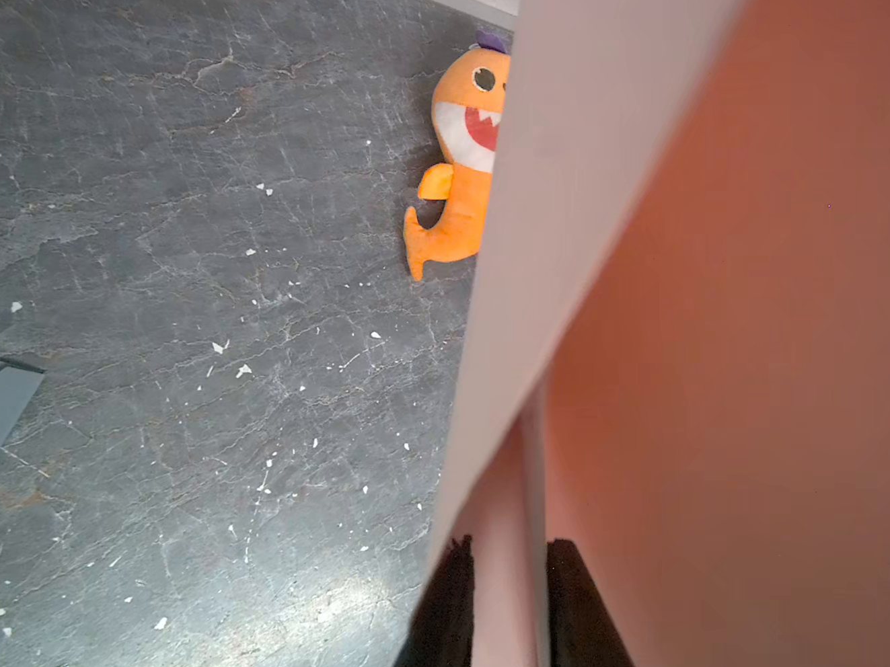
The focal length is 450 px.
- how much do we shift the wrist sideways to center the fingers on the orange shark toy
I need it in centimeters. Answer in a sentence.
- Taken left-right from the claw, the orange shark toy is located 4.3 centimetres left.
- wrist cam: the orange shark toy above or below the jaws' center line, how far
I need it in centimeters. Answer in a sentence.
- Looking through the wrist camera, the vertical separation between the gripper's forward line and the orange shark toy is 6.3 centimetres up.
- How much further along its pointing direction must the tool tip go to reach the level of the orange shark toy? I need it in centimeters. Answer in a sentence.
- The fingertips would come level with the orange shark toy after a forward move of 40.9 centimetres.
